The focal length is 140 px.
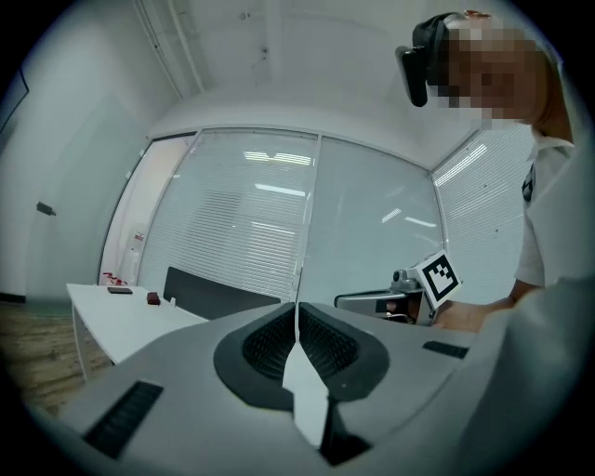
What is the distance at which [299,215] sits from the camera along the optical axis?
945 millimetres

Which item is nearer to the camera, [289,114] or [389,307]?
[389,307]

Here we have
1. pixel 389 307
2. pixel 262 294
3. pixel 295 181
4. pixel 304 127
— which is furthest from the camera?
pixel 304 127

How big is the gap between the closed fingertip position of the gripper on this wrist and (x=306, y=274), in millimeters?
761

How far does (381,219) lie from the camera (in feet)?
3.141

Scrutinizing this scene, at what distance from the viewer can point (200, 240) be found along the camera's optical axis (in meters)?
0.875

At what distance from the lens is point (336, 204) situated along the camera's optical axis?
38.44 inches

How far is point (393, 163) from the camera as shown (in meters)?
1.124

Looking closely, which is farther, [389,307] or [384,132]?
[384,132]

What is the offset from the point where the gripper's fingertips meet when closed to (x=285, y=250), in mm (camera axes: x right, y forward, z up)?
(-73, 769, -43)

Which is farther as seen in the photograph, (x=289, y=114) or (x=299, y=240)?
(x=289, y=114)

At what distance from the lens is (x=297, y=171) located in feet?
3.418

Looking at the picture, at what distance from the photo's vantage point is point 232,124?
1.153 metres

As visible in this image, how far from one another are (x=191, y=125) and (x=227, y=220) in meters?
1.480

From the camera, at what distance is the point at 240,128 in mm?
1152

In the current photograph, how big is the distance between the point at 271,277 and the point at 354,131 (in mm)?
1554

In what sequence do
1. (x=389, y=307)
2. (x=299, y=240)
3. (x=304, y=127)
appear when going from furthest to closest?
1. (x=304, y=127)
2. (x=299, y=240)
3. (x=389, y=307)

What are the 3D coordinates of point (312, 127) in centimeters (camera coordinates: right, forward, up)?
(16.3, 116.0, 104.5)

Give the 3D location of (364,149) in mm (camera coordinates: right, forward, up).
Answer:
(663, 1147, 832)

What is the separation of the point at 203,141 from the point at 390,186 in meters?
1.852

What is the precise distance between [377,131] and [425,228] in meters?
1.135

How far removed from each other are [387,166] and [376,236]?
0.732m

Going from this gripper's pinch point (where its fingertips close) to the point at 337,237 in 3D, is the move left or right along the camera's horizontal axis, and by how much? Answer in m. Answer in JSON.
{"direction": "right", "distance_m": 0.271}

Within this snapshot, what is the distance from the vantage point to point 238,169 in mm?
1032

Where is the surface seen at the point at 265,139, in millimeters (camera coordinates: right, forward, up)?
(-282, 1131, 881)

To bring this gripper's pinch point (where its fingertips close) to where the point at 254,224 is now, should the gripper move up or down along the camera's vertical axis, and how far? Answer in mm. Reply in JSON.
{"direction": "up", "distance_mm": 127}

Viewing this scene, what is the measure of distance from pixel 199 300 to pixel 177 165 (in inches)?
49.67
